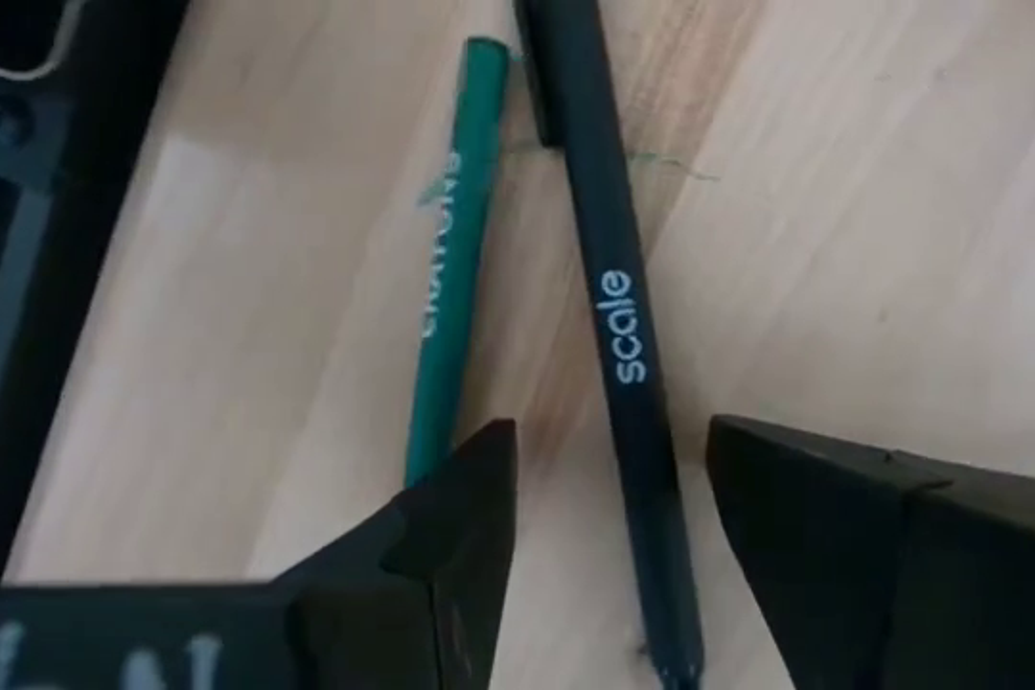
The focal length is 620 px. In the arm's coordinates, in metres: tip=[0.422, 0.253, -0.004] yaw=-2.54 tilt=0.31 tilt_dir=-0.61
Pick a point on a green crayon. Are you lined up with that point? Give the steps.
Green crayon: pixel (449, 250)
Where the gripper would land: (620, 443)
Gap right in the picture ≈ -0.028 m
Gap up in the picture ≈ 0.034 m
Picture right, in the arm's axes = (cos(yaw), sin(yaw)) = (cos(-2.54), sin(-2.54)) = (-0.824, -0.566)
Picture up, in the arm's axes = (-sin(yaw), cos(yaw)) = (0.566, -0.824)
Move = gap right × picture right + gap up × picture up = -0.028 × (-0.824, -0.566) + 0.034 × (0.566, -0.824) = (0.042, -0.012) m
New position = tip + move = (0.422, 0.253) + (0.042, -0.012) = (0.464, 0.241) m
Length of the move = √(0.042² + (-0.012)²) = 0.044 m
Lined up (within 0.02 m)? 0.044 ≥ 0.02, so no
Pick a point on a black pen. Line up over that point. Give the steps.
Black pen: pixel (606, 288)
Where the gripper would land: (620, 443)
Gap right in the picture ≈ -0.002 m
Gap up in the picture ≈ 0.028 m
Picture right, in the arm's axes = (cos(yaw), sin(yaw)) = (cos(-2.54), sin(-2.54)) = (-0.824, -0.566)
Picture up, in the arm's axes = (-sin(yaw), cos(yaw)) = (0.566, -0.824)
Move = gap right × picture right + gap up × picture up = -0.002 × (-0.824, -0.566) + 0.028 × (0.566, -0.824) = (0.017, -0.022) m
New position = tip + move = (0.422, 0.253) + (0.017, -0.022) = (0.439, 0.231) m
Length of the move = √(0.017² + (-0.022)²) = 0.028 m
Lined up before the move (within 0.02 m)? 0.028 ≥ 0.02, so no
